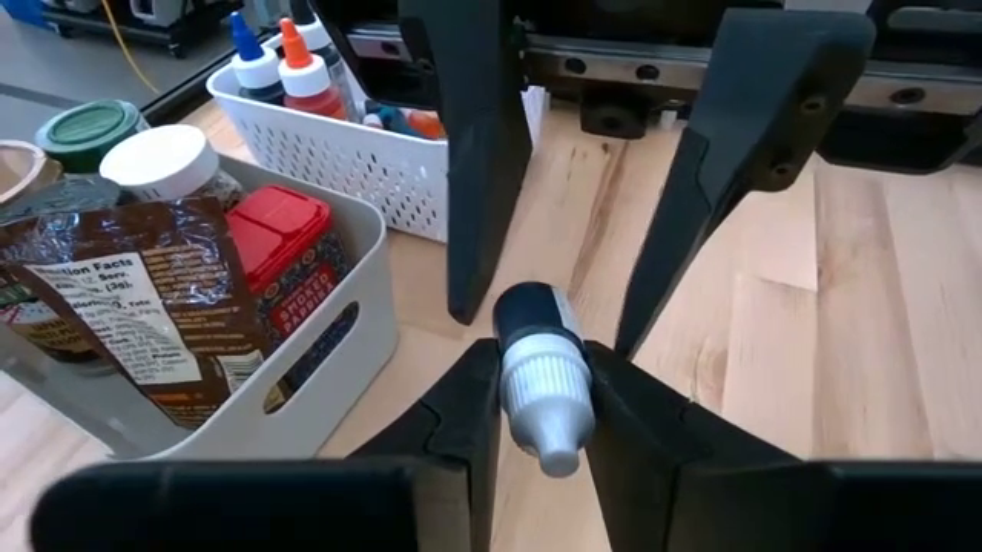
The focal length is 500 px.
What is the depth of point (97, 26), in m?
2.509
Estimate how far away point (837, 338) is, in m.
0.271
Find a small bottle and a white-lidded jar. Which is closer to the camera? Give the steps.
Small bottle: pixel (253, 63), depth ≈ 29.9 cm
White-lidded jar: pixel (161, 163), depth ≈ 21.2 cm
Compare the depths: 21.2 < 29.9
Closer to the camera: white-lidded jar
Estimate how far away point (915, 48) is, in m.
0.115
